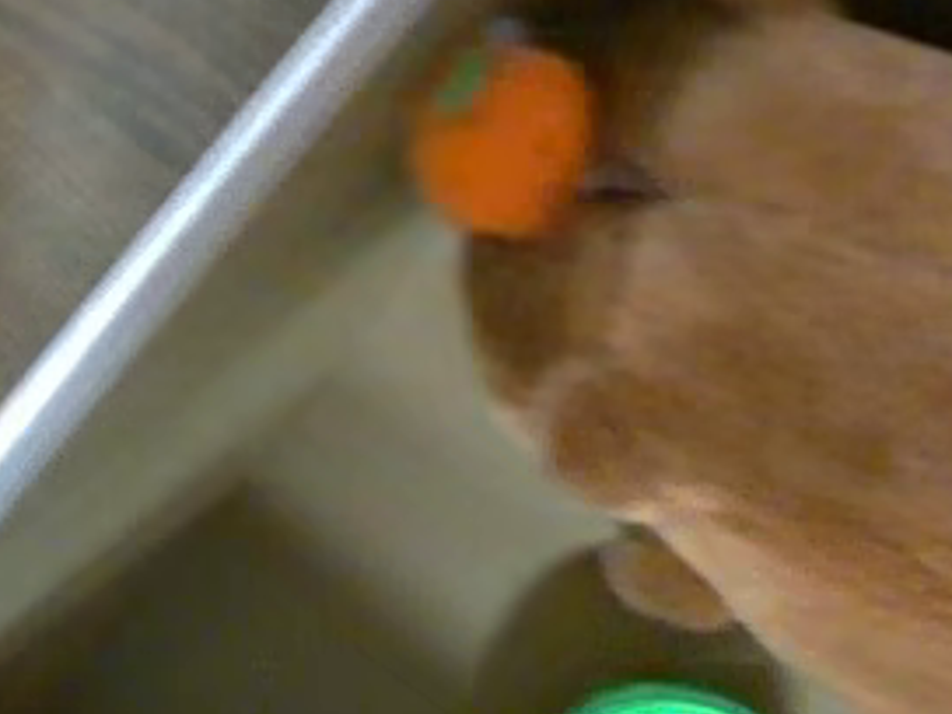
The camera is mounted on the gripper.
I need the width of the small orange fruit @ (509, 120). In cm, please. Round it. Something like 2 centimeters.
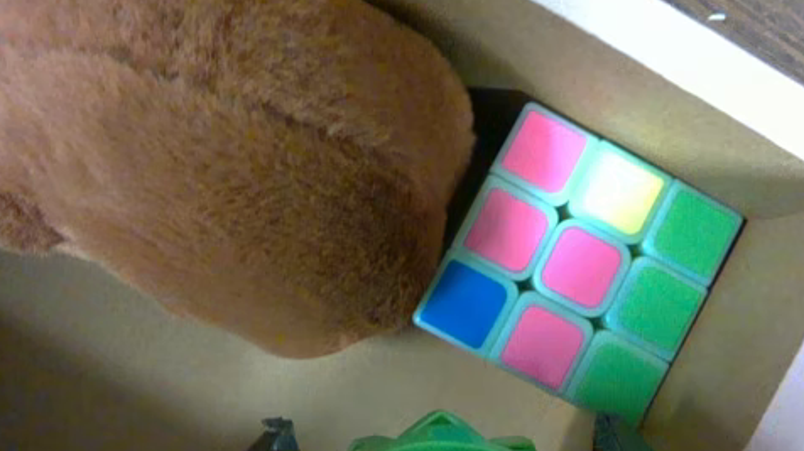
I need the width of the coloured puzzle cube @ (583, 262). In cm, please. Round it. Something like 5 centimeters.
